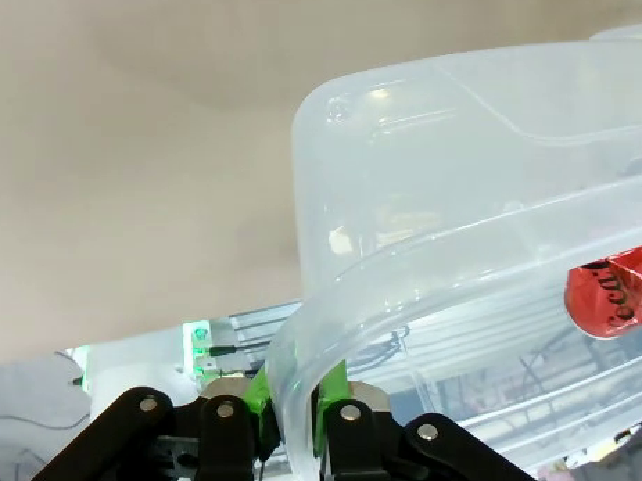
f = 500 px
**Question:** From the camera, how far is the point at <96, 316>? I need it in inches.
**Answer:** Its depth is about 16.2 in.

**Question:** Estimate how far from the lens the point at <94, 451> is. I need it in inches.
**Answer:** The point at <94, 451> sits about 3.8 in away.

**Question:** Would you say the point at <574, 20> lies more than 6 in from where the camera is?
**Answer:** Yes.

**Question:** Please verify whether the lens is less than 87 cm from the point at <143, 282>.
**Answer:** Yes.

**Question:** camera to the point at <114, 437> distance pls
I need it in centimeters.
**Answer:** Around 10.2 cm.

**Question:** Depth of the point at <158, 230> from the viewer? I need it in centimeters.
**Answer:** The camera is 36.0 cm from the point at <158, 230>.

